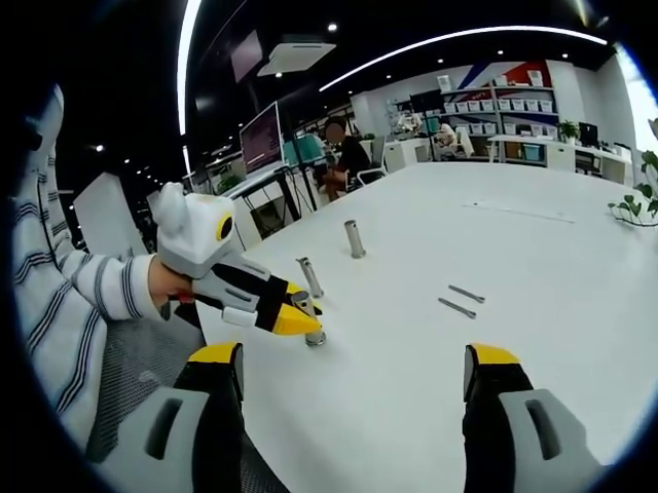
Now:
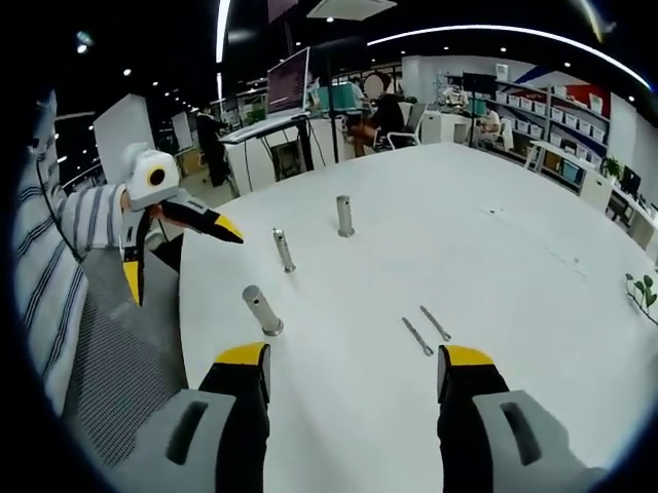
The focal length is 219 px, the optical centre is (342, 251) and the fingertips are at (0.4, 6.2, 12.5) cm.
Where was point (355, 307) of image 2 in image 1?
[392, 304]
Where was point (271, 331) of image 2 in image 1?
[315, 341]
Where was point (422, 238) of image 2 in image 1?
[426, 240]
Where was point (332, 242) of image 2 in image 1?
[349, 265]
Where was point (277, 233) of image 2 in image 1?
[302, 260]
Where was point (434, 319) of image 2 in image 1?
[465, 291]
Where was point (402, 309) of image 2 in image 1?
[434, 292]
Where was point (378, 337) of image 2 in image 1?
[424, 318]
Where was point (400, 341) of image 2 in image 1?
[444, 315]
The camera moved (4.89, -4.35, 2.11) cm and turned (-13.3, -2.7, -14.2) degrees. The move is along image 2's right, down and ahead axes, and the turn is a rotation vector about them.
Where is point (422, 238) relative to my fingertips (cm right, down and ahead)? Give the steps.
Same point in image 1: (426, 240)
Lens distortion: small
Without the rotation = (426, 240) rotated by (13.3, 2.7, 14.2) degrees = (447, 211)
Shift in y = 211 - 238 = -27 px
Pixels from centre = 211 - 251 = -40 px
Depth = (focal length * move down - pixels from centre * move ahead) / shift = (219 * (-4.35) - (-40) * 2.11) / (-27) = (-952.65 - (-84.4)) / (-27) = -868.25 / (-27) = 32.2 cm
Right of the camera: about 12.2 cm
Down from the camera: about -2.0 cm
Offset = (right, down, depth) - fingertips = (12.2, -2.0, 32.2) - (0.4, 6.2, 12.5) = (11.8, -8.2, 19.7) cm
Between the fingers? no
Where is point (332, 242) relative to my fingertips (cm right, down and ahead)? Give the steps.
Same point in image 1: (349, 265)
Lens distortion: small
Without the rotation = (349, 265) rotated by (13.3, 2.7, 14.2) degrees = (362, 217)
Shift in x = 362 - 332 = 30 px
Pixels from centre = 362 - 342 = 20 px
Depth = (focal length * move right - pixels from centre * move ahead) / shift = (219 * 4.89 - 20 * 2.11) / 30 = (1070.91 - 42.2) / 30 = 1028.71 / 30 = 34.3 cm
Right of the camera = (x - centre x) * depth / focal length = (332 - 342) * 34.3 / 219 = -1.6 cm
Down from the camera = (y - centre y) * depth / focal length = (242 - 251) * 34.3 / 219 = -1.4 cm
Offset = (right, down, depth) - fingertips = (-1.6, -1.4, 34.3) - (0.4, 6.2, 12.5) = (-2.0, -7.6, 21.8) cm
Between the fingers? no
